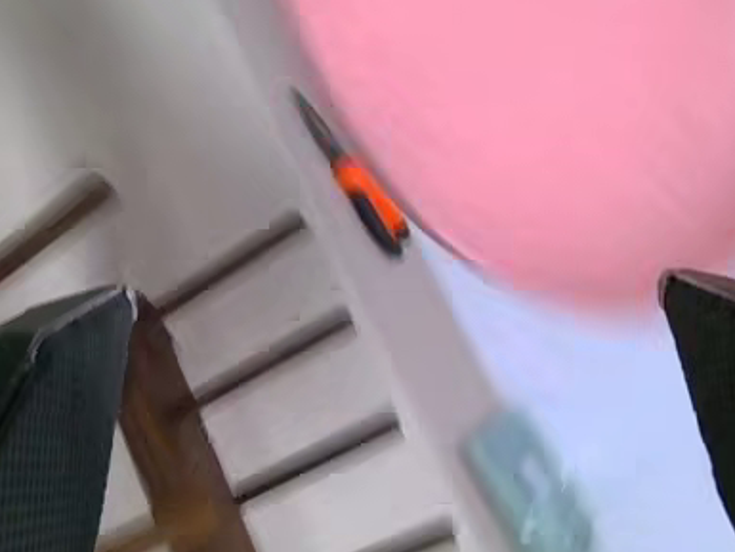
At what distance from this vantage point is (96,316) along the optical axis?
0.088 metres

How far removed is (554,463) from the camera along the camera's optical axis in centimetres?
66.3

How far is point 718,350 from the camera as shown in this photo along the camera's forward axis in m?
0.092

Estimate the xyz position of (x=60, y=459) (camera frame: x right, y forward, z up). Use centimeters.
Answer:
(-3.1, 7.5, -1.9)

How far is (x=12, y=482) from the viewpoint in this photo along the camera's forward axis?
0.211ft

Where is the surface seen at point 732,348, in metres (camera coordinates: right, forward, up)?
(0.042, 0.089, -0.008)

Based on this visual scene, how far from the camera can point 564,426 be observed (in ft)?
2.168

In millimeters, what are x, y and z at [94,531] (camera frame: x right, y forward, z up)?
(-32, 86, -30)

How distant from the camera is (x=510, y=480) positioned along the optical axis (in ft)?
1.878

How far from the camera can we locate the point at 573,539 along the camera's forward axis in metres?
0.593

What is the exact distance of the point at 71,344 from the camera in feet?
0.259

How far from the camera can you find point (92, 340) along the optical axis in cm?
8.6
